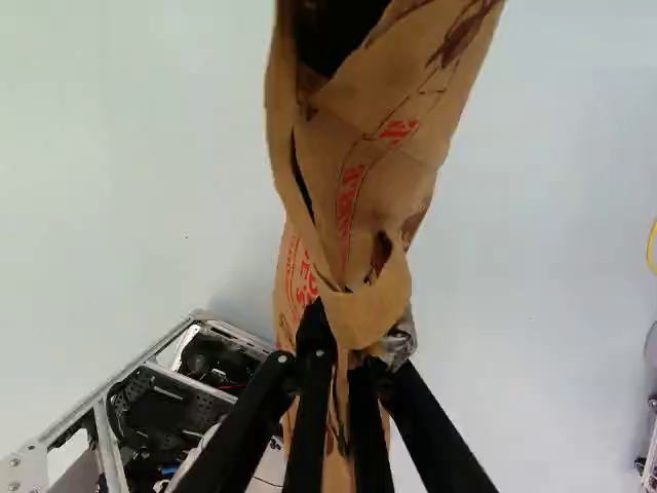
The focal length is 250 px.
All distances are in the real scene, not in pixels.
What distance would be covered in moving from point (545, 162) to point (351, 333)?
39.25 inches

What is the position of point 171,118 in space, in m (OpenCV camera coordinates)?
(-0.460, -0.388, 0.682)

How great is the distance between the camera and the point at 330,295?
0.459 ft

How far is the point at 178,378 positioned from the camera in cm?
43.3

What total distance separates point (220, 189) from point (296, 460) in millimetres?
765

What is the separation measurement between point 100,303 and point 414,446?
1.000 meters

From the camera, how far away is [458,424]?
906mm

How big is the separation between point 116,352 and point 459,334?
3.709 feet

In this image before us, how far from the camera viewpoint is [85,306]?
0.746m

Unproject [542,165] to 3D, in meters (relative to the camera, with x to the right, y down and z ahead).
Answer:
(0.669, -0.297, 0.785)

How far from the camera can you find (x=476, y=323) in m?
0.849

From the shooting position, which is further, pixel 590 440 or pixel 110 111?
pixel 590 440

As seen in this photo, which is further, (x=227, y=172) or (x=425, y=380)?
(x=425, y=380)

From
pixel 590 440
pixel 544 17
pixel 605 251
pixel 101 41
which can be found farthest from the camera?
pixel 590 440

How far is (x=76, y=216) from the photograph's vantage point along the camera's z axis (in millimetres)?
701

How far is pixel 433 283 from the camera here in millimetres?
814

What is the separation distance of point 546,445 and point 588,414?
213 millimetres

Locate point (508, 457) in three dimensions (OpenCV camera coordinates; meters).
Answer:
(0.683, 0.794, 0.950)

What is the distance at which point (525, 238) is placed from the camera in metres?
0.817

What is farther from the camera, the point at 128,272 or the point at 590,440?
the point at 590,440

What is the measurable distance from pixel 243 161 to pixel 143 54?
0.381 metres

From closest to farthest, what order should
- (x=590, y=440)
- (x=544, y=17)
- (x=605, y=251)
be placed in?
(x=544, y=17), (x=605, y=251), (x=590, y=440)

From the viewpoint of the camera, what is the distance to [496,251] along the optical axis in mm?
815
